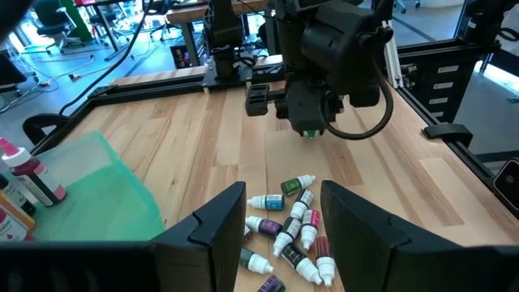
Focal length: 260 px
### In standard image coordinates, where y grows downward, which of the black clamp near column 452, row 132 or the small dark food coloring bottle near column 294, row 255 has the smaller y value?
The black clamp.

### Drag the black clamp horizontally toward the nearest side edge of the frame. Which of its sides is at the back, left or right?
Left.

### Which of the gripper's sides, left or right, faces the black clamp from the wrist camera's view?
Right.

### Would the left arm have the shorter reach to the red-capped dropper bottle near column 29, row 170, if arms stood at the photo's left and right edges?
Yes.

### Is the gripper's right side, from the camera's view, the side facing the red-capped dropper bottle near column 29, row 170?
No.

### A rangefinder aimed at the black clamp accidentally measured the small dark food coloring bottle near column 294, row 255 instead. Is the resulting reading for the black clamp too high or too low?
Too low.

